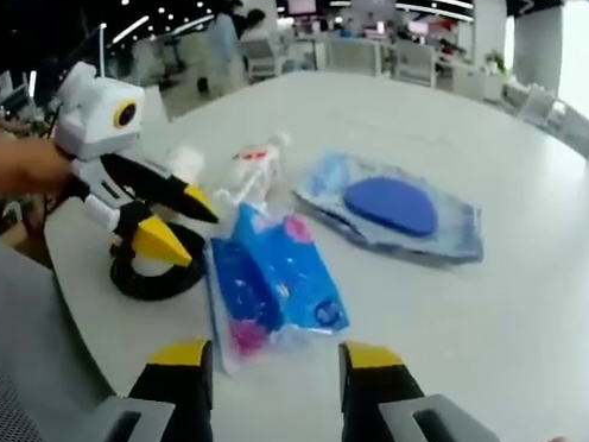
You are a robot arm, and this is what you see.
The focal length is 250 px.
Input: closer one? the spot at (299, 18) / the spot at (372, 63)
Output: The spot at (372, 63), by the look of it.
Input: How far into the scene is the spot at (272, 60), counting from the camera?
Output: It's about 98.8 inches away.
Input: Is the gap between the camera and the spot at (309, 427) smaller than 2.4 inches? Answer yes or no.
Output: no
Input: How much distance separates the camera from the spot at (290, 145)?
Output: 16.7 inches from the camera.
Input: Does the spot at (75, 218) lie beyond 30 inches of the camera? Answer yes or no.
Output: no
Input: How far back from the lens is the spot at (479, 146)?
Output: Roughly 16.2 inches.
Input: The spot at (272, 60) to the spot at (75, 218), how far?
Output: 113.2 inches
